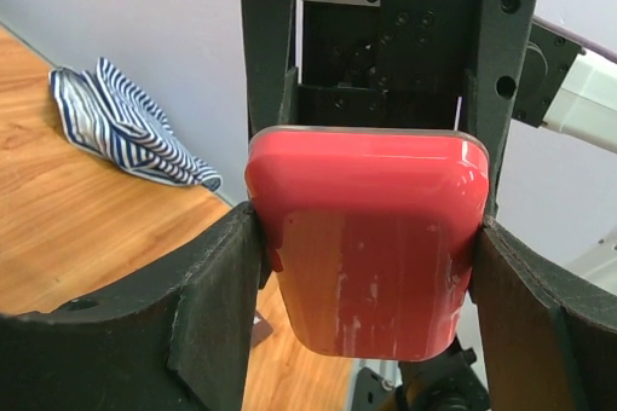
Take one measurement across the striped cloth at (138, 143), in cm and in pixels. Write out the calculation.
True size ≈ 23.0 cm
Edges: (54, 70), (186, 185)
Size in the image = √((186 − 54)² + (185 − 70)²) = 175 px
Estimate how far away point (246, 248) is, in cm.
11.5
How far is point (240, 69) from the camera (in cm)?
69.0
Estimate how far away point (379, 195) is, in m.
0.117
